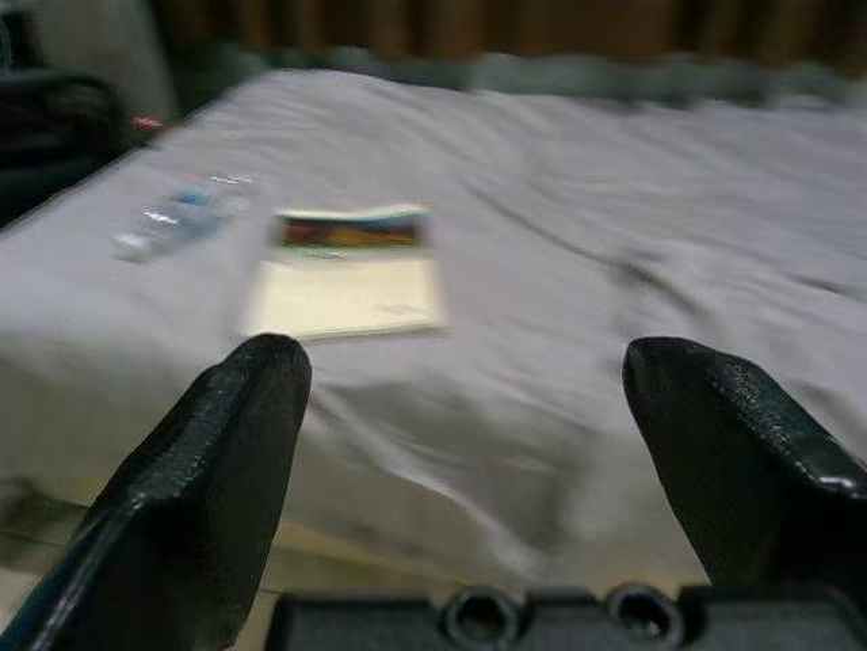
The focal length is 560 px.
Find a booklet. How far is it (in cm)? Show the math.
Location: (350, 271)
Endpoints: (258, 276), (437, 269)
Size in pixels = sqrt((437 - 258)**2 + (276 - 269)**2) = 179 px
Actual size ~ 20.7 cm
Distance = focal length * actual size / size in pixels = 560 * 20.7 / 179 = 64.8 cm
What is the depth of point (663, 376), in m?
0.089
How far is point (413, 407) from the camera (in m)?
0.517
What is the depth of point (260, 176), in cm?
87.1
